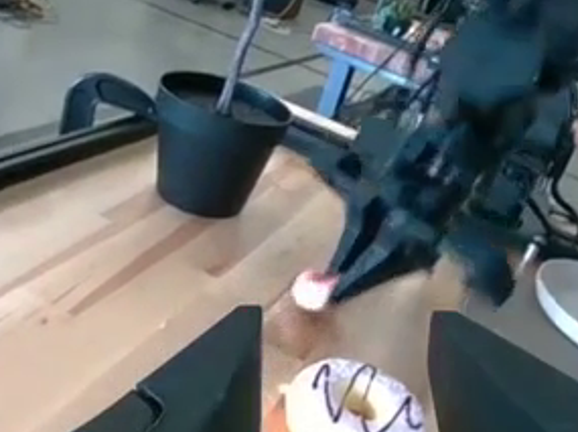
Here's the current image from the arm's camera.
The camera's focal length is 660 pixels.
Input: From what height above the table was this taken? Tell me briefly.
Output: The camera is at 10.5 inches.
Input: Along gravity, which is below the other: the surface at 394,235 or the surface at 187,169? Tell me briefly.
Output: It's the surface at 187,169.
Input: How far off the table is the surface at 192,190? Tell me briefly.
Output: Its height is 1.1 inches.
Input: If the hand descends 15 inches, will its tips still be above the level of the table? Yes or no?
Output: no
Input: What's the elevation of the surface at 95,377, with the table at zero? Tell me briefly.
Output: Its height is 0.0 inches.
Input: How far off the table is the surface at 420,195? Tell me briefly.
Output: Its height is 5.1 inches.
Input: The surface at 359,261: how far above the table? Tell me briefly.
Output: Its height is 2.3 inches.
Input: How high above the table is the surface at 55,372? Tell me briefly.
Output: Its height is 0.0 inches.
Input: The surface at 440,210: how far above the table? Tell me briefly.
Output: It's 4.9 inches up.
